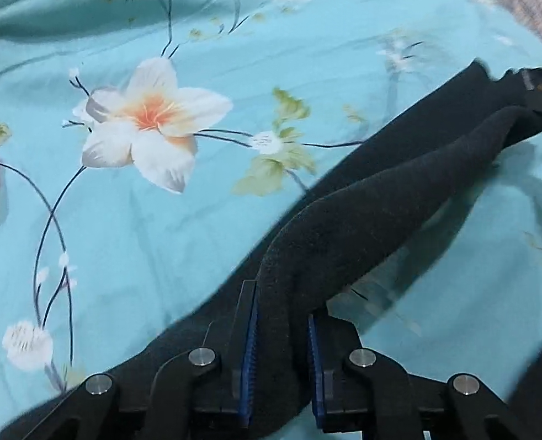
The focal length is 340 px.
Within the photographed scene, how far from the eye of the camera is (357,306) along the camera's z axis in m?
0.17

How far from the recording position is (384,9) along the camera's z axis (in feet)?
1.01

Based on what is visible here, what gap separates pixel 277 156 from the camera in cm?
21.3

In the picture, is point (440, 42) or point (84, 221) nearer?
point (84, 221)

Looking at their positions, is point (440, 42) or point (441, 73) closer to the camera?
point (441, 73)

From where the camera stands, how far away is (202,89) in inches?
9.13

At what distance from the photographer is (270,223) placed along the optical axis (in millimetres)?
195

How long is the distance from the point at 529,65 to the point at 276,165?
0.37 metres

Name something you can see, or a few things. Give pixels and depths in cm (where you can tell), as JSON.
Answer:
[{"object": "turquoise flowered bedsheet", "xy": [190, 16], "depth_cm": 26.1}, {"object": "dark pants", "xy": [377, 193]}]

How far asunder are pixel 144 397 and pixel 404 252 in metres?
0.16

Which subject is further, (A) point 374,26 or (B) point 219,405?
(A) point 374,26

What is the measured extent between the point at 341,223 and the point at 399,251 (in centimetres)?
8.3

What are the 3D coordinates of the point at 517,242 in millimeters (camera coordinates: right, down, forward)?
(171, 18, 191)

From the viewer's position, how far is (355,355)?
0.07 meters

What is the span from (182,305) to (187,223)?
4.7cm

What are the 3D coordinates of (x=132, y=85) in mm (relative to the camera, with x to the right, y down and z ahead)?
(-104, -99, 225)

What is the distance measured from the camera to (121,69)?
0.23 m

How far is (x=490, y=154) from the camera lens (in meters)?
0.16
